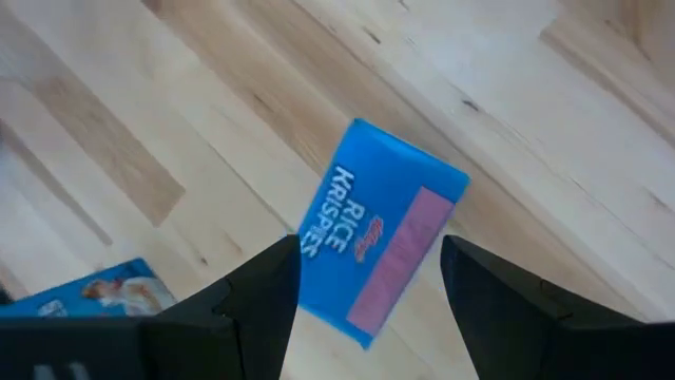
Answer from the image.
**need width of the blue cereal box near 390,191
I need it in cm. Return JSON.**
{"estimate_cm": 4.2}

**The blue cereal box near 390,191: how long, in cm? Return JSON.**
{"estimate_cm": 6.7}

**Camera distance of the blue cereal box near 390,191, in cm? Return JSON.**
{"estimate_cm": 11.3}

